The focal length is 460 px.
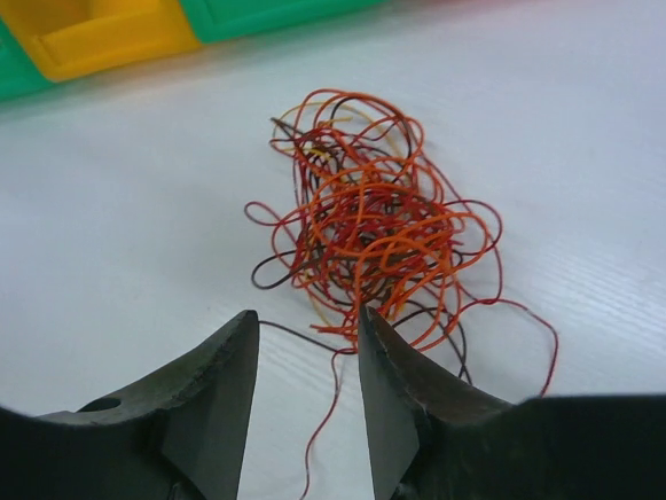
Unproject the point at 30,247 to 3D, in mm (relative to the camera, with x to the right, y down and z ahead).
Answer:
(-230, -2, 337)

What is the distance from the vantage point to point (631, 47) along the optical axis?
237 mm

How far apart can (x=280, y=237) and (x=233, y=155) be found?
0.065 metres

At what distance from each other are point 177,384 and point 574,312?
8.47 inches

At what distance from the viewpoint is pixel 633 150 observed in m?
0.233

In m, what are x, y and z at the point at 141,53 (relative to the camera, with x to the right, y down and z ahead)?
(-0.123, -0.126, 0.288)

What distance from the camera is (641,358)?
0.224m

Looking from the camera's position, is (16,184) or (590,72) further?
(16,184)

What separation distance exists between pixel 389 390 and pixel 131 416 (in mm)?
43

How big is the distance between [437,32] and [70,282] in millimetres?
300

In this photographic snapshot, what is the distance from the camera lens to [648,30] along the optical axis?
23.6 cm

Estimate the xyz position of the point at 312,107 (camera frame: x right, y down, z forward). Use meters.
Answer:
(-0.013, -0.089, 0.284)

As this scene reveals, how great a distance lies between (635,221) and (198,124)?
26.4 cm

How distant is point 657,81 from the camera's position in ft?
0.764

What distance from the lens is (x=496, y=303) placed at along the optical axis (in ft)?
0.802

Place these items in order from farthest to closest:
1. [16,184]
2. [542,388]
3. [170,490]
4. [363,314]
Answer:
[16,184], [542,388], [363,314], [170,490]

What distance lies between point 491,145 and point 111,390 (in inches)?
11.51

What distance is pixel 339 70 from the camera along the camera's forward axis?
0.920 feet

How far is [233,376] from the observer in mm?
103

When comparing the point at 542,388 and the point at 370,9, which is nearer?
the point at 542,388

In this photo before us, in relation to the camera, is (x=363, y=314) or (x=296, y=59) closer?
(x=363, y=314)

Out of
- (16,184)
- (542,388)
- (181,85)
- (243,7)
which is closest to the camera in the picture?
(542,388)

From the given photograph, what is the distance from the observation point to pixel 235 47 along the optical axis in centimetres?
30.2
